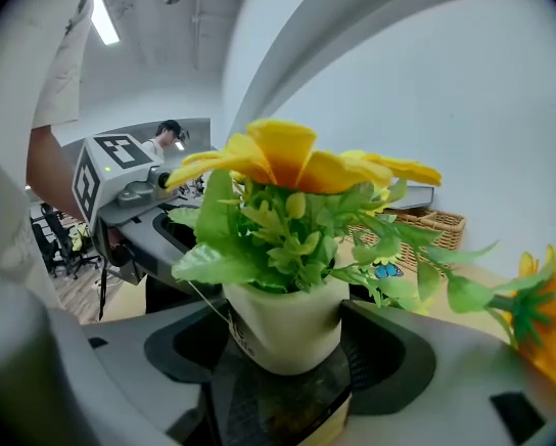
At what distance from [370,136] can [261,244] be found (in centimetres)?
46.8

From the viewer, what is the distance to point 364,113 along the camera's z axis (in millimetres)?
357

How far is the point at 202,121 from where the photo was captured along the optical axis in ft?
7.97

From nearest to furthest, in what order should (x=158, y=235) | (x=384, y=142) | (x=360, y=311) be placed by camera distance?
1. (x=360, y=311)
2. (x=158, y=235)
3. (x=384, y=142)

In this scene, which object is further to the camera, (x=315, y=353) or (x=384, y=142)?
(x=384, y=142)

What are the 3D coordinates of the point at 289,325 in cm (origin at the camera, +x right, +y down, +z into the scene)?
(0.5, 5.1, 6.8)

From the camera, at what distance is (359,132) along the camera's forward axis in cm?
39.2

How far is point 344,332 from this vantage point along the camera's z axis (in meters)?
0.07

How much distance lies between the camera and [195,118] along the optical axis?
7.397 feet

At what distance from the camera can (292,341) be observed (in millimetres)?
70

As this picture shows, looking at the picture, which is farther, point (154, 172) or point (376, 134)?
point (376, 134)

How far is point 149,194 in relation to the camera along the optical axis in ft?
0.47

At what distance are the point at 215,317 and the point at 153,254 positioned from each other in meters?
0.08

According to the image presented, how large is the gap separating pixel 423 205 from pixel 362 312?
1.000 ft

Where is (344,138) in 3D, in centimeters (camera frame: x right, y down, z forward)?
(21.8, -27.9, 44.7)

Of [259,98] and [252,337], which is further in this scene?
[259,98]

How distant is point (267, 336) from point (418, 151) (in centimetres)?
43.2

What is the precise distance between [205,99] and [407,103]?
10.546 ft

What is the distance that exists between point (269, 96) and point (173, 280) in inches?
47.29

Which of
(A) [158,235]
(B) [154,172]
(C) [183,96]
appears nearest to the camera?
(A) [158,235]

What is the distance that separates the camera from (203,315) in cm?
6.2

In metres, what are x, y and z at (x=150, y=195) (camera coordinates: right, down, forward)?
(-0.142, -0.030, 0.144)

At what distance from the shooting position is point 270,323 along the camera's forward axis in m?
0.07
